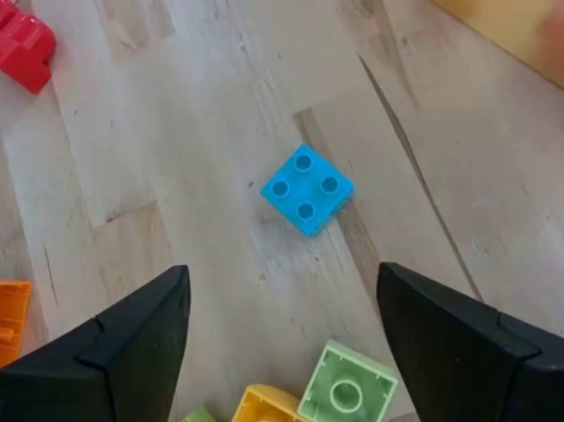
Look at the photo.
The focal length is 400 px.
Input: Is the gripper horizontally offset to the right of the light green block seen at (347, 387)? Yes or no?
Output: No.
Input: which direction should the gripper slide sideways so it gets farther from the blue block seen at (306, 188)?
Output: Left.
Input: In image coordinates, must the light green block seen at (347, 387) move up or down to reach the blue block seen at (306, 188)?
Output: Up.
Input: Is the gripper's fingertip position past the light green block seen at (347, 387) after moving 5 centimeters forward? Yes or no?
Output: Yes.
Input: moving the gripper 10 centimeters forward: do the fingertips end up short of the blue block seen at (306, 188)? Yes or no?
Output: No.
